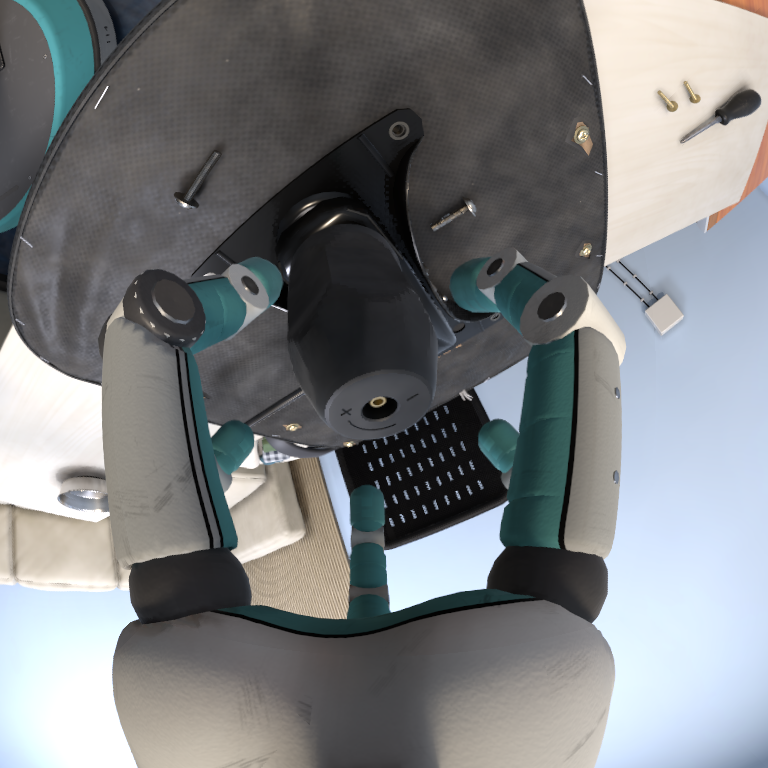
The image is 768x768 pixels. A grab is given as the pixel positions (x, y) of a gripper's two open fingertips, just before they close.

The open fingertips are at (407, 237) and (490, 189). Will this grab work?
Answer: No

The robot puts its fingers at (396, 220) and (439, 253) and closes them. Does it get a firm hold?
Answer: No

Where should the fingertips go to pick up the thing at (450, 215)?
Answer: [[444, 201], [461, 218]]

